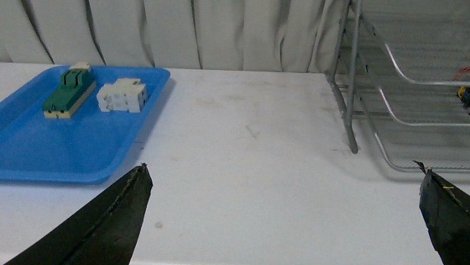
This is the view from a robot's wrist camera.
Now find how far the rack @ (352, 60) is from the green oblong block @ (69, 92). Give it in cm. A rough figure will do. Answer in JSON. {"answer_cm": 49}
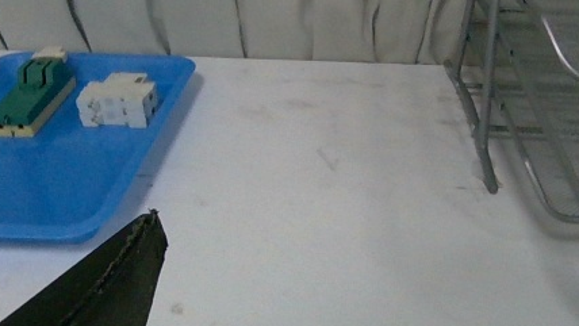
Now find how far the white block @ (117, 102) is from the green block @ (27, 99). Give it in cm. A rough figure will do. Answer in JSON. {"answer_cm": 10}
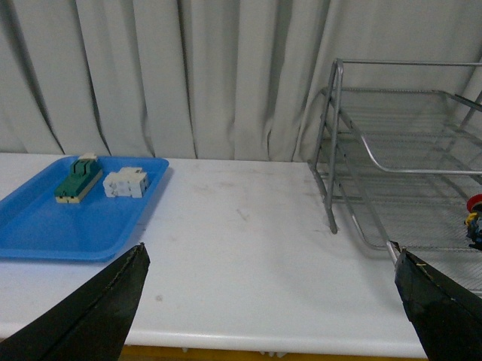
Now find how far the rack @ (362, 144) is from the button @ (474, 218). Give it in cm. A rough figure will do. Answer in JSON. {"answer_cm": 16}
